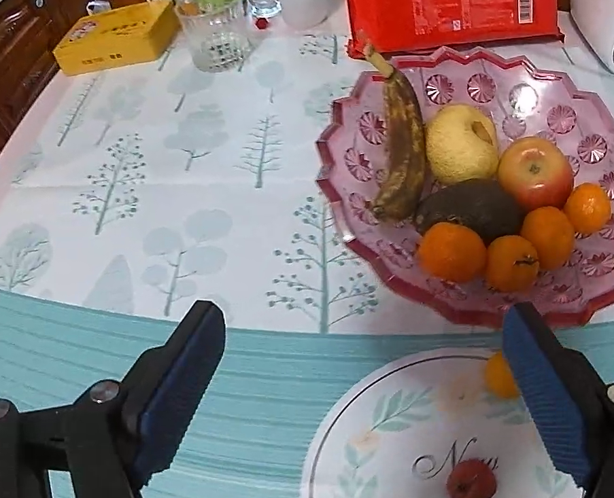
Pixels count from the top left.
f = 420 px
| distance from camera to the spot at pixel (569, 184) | 28.1 cm |
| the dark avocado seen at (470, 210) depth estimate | 27.9 cm |
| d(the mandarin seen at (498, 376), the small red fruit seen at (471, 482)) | 7.4 cm |
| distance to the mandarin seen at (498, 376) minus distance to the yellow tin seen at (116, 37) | -23.6 cm |
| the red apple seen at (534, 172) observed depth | 28.9 cm |
